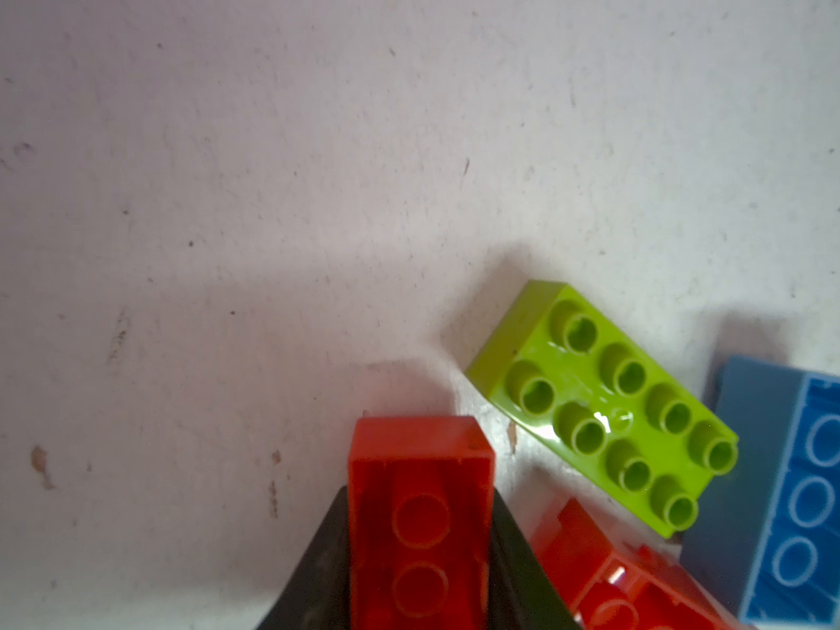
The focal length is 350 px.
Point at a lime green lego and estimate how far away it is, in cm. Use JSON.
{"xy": [557, 368], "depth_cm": 8.3}
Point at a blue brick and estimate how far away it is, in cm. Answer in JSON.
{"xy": [771, 543], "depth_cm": 9.5}
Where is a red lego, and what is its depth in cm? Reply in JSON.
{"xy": [628, 589], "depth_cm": 9.0}
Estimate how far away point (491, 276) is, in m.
0.098
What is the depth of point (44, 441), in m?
0.088
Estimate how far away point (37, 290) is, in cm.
8.4
